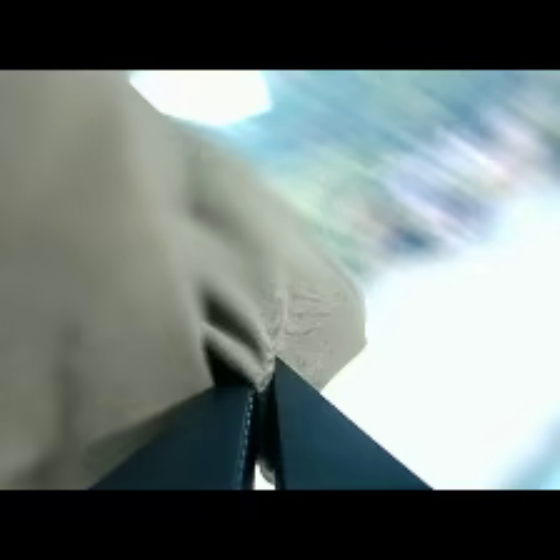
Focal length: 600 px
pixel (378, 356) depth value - 40.4 cm.
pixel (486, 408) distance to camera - 46.1 cm.
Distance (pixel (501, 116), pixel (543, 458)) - 28.0 cm.
